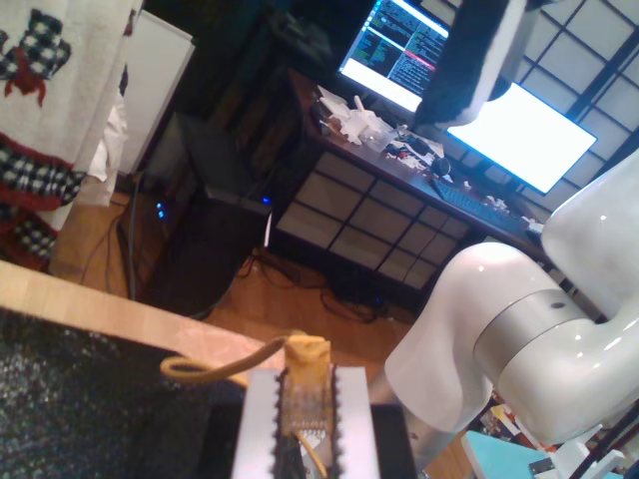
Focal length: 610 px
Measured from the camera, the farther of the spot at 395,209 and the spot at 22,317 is the spot at 395,209.
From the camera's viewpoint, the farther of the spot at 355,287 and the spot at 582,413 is the spot at 355,287.
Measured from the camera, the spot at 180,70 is 2.09m away.
